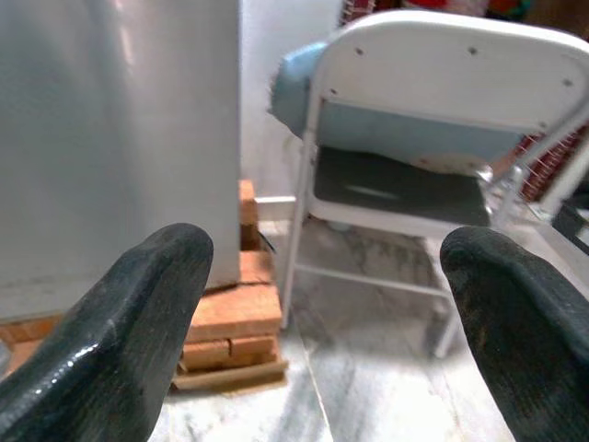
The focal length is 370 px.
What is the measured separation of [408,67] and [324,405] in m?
0.68

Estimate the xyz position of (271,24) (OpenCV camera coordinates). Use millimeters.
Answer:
(-53, -435, 837)

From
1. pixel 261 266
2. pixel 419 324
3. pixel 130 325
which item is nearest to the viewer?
pixel 130 325

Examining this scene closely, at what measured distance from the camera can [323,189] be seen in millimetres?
730

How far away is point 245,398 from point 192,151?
1.785 feet

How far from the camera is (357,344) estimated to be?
35.42 inches

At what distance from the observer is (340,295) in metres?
1.00

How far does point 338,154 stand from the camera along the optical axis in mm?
796

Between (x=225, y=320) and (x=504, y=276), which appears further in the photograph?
(x=225, y=320)

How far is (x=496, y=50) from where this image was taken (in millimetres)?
487

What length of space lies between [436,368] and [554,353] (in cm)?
92.7

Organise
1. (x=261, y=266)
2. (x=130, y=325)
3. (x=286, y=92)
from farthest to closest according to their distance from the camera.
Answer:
(x=261, y=266)
(x=286, y=92)
(x=130, y=325)

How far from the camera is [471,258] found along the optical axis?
84 millimetres

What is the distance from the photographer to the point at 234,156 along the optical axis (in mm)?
566

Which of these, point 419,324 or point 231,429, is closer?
point 231,429

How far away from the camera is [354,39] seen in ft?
1.67

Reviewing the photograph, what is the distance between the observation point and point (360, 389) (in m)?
0.82

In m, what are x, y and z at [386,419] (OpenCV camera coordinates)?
(0.194, 0.428, 0.783)

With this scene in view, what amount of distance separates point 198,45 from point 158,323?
0.46m

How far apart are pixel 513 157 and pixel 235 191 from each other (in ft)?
1.82

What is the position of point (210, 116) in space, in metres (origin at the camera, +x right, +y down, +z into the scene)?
(-0.118, -0.139, 0.514)

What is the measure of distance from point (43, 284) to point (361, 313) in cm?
69.9

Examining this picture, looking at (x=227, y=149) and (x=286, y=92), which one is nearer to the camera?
(x=227, y=149)
